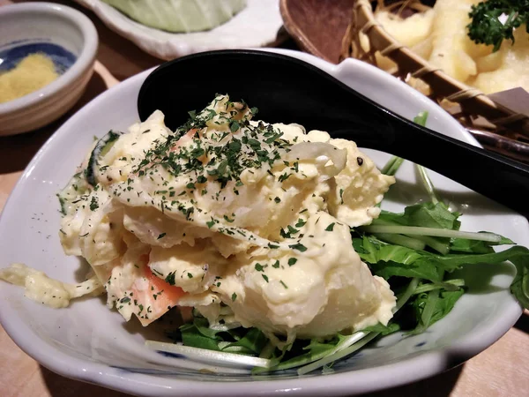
The cucumber slice located at (99,153) sits 22 centimeters from the camera.
